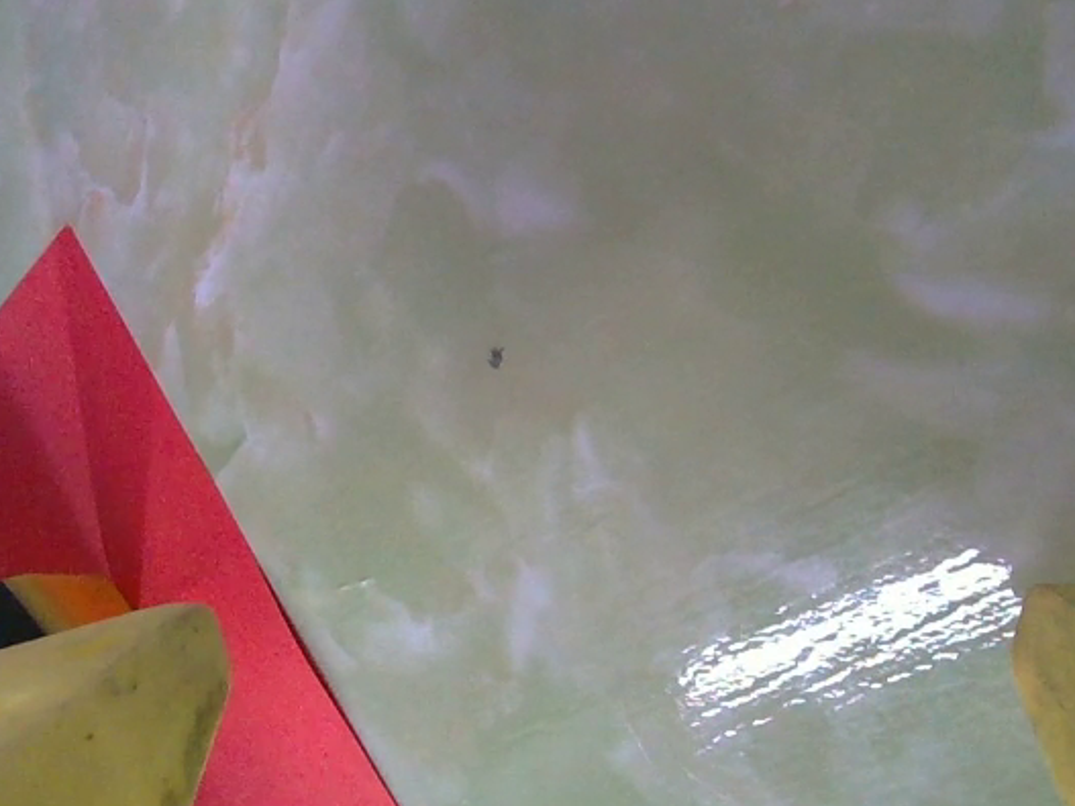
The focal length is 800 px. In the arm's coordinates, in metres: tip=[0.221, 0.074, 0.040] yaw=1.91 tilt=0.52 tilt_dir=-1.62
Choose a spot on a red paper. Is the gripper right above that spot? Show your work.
Red paper: pixel (74, 470)
Where the gripper would land: (710, 524)
Offset right in the picture ≈ -0.164 m
Offset up in the picture ≈ -0.021 m (as if seen from straight overhead; perspective puts the point's pixel above the landing spot)
Picture right, in the arm's axes = (cos(yaw), sin(yaw)) = (cos(1.91), sin(1.91)) = (-0.333, 0.943)
Picture up, in the arm's axes = (-sin(yaw), cos(yaw)) = (-0.943, -0.333)
Move = offset right × picture right + offset up × picture up = -0.164 × (-0.333, 0.943) + (-0.021) × (-0.943, -0.333) = (0.074, -0.148) m
Target = tip + move = (0.221, 0.074) + (0.074, -0.148) = (0.295, -0.074) m
Length of the move = √(0.074² + (-0.148)²) = 0.165 m
Lined up (within 0.02 m)? 0.165 ≥ 0.02, so no
